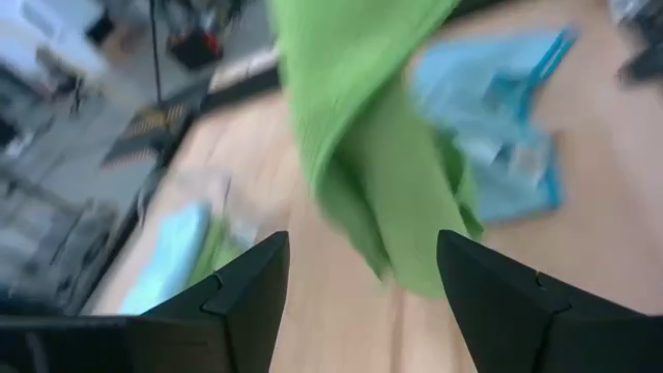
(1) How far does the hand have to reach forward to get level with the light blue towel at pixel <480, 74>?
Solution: ~29.1 cm
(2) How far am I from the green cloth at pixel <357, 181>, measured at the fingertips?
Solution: ~4.1 cm
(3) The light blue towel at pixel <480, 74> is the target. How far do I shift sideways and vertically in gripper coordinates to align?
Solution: 14.9 cm right; 5.0 cm up
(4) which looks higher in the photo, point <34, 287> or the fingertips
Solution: the fingertips
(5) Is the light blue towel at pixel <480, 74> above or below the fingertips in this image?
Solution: above
